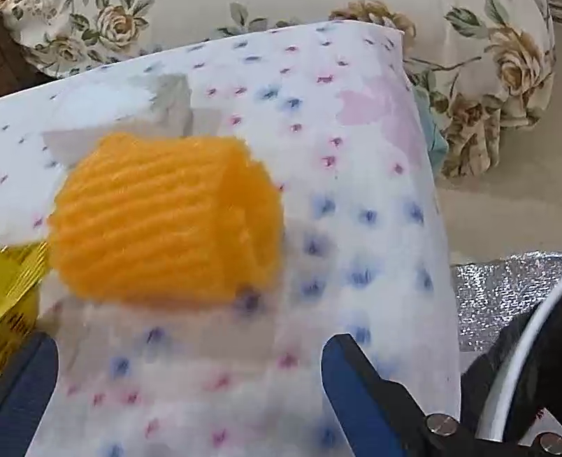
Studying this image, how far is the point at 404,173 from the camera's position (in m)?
0.184

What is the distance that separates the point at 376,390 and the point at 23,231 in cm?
20.3

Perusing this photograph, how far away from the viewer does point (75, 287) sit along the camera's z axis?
143 mm

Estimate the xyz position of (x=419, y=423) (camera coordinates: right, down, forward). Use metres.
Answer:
(0.031, 0.040, 0.081)

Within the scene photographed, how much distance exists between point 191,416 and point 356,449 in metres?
0.062

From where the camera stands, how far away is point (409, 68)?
2.151 ft

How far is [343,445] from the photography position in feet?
0.385

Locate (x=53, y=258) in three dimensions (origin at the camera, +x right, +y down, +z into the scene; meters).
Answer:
(-0.080, 0.011, 0.137)

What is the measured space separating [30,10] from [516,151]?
1.329 metres

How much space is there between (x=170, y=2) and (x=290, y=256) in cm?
83.5

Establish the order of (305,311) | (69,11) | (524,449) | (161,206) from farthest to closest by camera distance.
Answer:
1. (69,11)
2. (305,311)
3. (161,206)
4. (524,449)

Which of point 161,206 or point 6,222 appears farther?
point 6,222

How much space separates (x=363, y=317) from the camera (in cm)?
14.4

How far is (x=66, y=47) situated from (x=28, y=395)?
48.00 inches

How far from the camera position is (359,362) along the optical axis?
10.3cm

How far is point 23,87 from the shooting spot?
1178mm

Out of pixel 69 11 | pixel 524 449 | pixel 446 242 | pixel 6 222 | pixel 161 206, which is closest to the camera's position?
pixel 524 449

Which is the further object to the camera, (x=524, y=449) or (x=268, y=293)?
(x=268, y=293)

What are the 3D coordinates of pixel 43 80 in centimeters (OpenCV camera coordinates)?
(-77.8, -50.7, 122.7)

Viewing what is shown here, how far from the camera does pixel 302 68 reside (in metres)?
0.249

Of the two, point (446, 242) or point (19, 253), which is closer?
point (19, 253)

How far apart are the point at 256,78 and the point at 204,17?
642 mm

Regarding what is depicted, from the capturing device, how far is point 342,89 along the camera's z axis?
227 mm
